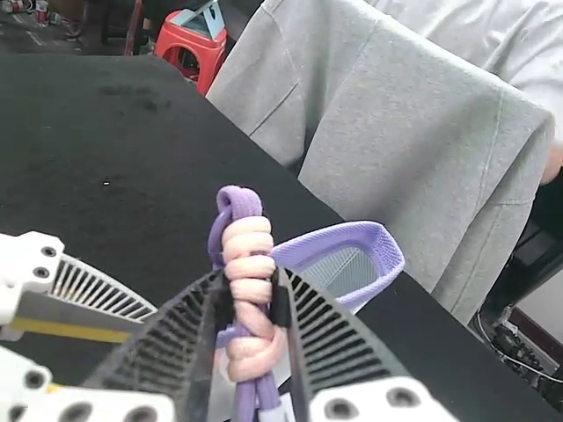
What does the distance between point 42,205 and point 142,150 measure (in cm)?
13.4

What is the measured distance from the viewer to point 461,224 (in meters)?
0.532

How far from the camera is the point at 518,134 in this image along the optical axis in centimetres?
47.8

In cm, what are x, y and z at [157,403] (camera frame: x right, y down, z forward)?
(-2.4, 3.5, 7.3)

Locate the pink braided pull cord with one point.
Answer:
(249, 264)

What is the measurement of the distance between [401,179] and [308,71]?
226 mm

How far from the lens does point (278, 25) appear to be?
0.619 m

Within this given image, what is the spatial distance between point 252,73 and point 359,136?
222mm

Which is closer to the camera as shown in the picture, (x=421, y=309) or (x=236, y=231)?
(x=236, y=231)

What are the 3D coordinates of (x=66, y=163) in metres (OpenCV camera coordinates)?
(-0.237, -0.051, 0.424)

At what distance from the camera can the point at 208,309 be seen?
0.358ft

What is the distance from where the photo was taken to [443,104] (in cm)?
50.2

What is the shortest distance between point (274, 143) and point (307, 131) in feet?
0.188

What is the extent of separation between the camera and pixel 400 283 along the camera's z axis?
0.482 meters

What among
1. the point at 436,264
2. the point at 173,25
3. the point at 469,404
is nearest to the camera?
the point at 469,404

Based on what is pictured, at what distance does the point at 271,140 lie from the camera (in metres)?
0.657

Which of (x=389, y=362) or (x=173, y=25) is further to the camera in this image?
(x=173, y=25)

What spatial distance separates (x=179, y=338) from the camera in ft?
0.316
